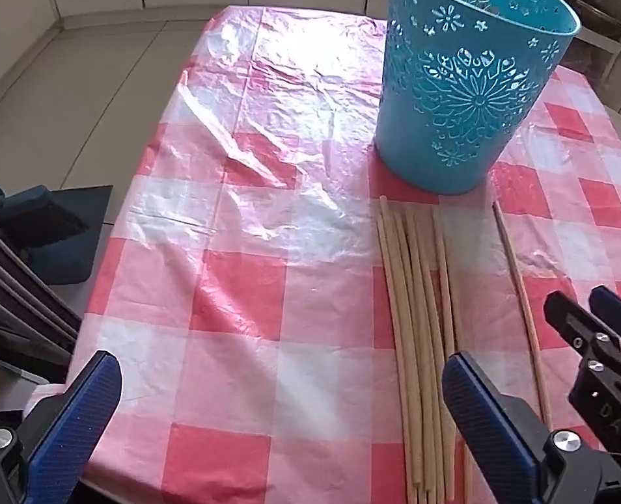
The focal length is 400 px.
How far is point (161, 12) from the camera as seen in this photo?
1126mm

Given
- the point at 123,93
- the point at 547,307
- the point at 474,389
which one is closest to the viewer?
the point at 474,389

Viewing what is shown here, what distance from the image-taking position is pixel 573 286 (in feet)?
0.87

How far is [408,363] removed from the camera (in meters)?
0.23

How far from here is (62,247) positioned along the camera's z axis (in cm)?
67.0

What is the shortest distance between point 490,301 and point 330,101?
0.22 meters

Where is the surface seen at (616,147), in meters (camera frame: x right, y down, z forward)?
(0.365, -0.119, 0.359)

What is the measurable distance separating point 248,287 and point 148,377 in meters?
0.08

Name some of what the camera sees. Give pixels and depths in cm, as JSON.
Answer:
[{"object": "red-and-white checked table", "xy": [217, 224], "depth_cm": 26.8}, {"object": "blue perforated plastic basket", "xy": [467, 70], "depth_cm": 19.5}]

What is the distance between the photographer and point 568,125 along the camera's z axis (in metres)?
0.37

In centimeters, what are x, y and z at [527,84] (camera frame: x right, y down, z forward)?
(13.0, -9.6, 19.7)

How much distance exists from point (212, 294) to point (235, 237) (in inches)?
1.74

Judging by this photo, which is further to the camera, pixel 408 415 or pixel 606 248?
pixel 606 248

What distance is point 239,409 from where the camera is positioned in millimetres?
205

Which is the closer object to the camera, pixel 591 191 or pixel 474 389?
pixel 474 389

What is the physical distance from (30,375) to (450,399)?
20.71 inches

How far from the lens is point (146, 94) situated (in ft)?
3.17

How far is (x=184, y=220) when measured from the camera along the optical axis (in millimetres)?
267
